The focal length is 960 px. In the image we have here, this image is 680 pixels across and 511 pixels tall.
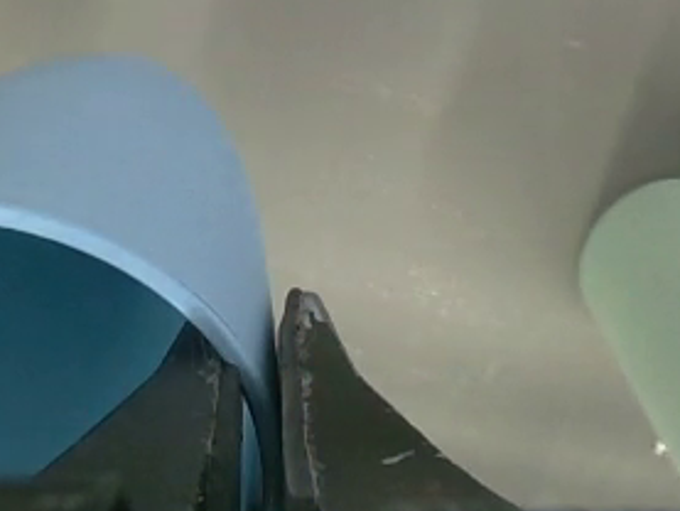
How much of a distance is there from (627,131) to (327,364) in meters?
0.233

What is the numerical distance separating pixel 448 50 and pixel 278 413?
22.2cm

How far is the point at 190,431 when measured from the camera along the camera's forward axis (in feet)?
0.298

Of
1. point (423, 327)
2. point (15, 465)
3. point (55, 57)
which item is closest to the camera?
point (15, 465)

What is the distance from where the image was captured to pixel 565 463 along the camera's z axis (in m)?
0.366

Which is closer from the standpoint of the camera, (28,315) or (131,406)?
(131,406)

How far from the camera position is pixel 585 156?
319 mm

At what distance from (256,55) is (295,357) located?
0.194 metres

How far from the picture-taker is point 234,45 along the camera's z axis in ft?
0.951

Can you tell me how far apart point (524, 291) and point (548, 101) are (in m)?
0.066

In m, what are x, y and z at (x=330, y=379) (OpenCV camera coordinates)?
(-0.001, 0.013, 0.106)

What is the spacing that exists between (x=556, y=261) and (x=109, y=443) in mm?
264

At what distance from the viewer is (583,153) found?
0.319 m

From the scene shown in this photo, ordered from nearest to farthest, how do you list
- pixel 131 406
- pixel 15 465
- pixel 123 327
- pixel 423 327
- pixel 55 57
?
pixel 131 406, pixel 15 465, pixel 123 327, pixel 55 57, pixel 423 327

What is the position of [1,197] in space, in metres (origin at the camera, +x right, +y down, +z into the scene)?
(-0.038, -0.006, 0.106)

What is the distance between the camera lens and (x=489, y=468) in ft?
1.193

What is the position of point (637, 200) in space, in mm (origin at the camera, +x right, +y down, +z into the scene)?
(96, -18, 320)

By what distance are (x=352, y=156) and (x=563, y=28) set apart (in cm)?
7.7

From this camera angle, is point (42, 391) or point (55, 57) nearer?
point (42, 391)

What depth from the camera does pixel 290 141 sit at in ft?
0.998

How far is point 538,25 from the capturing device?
0.300 m

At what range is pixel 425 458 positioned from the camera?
0.283 ft

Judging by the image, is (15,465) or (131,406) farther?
(15,465)
